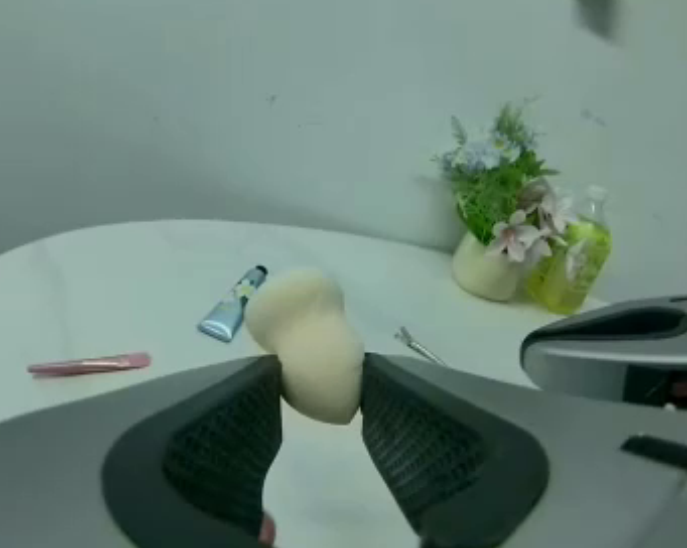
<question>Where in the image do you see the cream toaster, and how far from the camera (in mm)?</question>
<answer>The camera can't see the cream toaster from here.</answer>
<question>Give me the depth of the spot at pixel 182,138. (Unit: mm) Tell me briefly.</question>
<answer>Its depth is about 524 mm.</answer>
<question>Where in the image do you see the cream sponge, and how far from the camera (in mm)?</question>
<answer>311,345, 112 mm</answer>
<question>quick q: the spot at pixel 272,222 under 1000 mm from the cam?</question>
<answer>Yes</answer>
